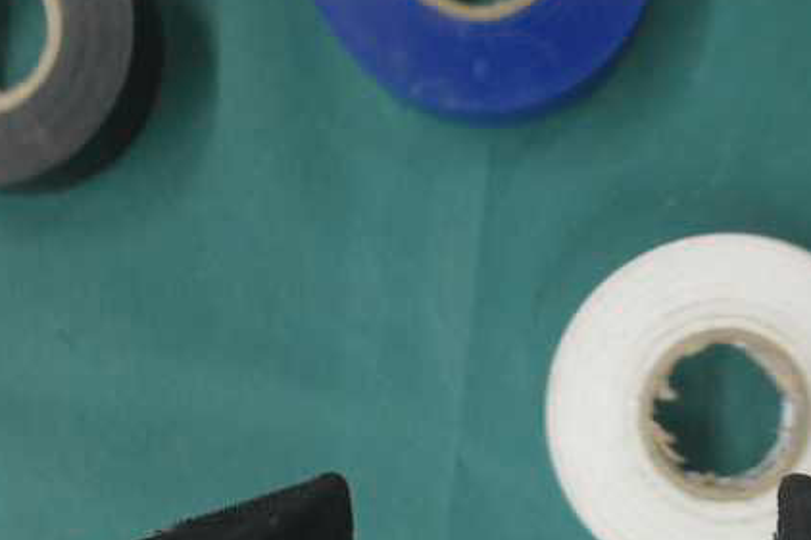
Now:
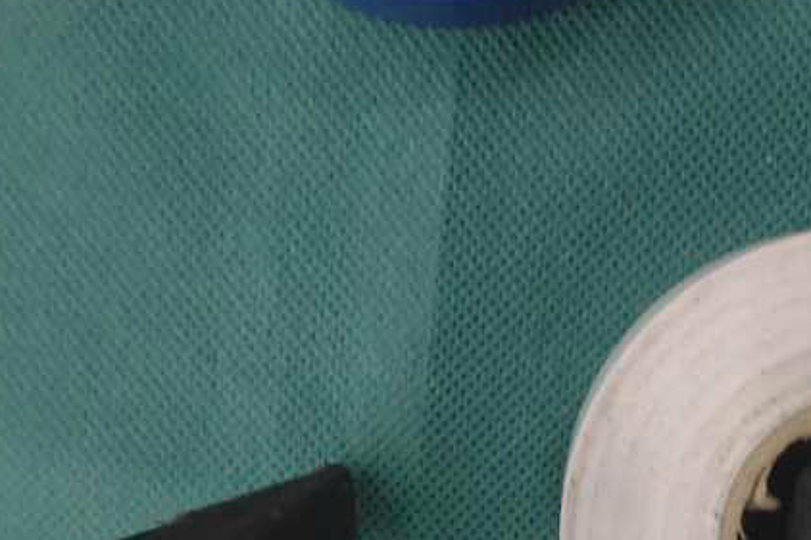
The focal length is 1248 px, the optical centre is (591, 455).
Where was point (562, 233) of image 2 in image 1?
[550, 243]
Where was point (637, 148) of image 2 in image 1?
[594, 195]
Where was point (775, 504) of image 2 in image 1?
[675, 395]
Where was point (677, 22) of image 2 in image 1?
[617, 123]
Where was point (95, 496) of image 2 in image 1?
[267, 400]
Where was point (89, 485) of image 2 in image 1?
[264, 393]
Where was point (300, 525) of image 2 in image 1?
on the gripper
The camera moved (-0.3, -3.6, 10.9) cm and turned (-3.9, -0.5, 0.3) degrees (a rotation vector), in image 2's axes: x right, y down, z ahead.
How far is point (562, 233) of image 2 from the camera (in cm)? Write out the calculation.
In image 1: (550, 243)
Lens distortion: small
Corrected for the turn = (550, 243) rotated by (3.9, 0.5, -0.3) degrees = (559, 155)
Shift in y = 155 - 233 = -78 px
Pixels from centre = 155 - 455 = -300 px
Depth = (focal length * move down - pixels from centre * move ahead) / shift = (1248 * (-3.6) - (-300) * 10.9) / (-78) = (-4492.8 - (-3270)) / (-78) = -1222.8 / (-78) = 15.7 cm
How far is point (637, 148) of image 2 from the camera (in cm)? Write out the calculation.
In image 1: (594, 195)
Lens distortion: small
Corrected for the turn = (594, 195) rotated by (3.9, 0.5, -0.3) degrees = (603, 105)
Shift in y = 105 - 148 = -43 px
Pixels from centre = 105 - 455 = -350 px
Depth = (focal length * move down - pixels from centre * move ahead) / shift = (1248 * (-3.6) - (-350) * 10.9) / (-43) = (-4492.8 - (-3815)) / (-43) = -677.8 / (-43) = 15.8 cm
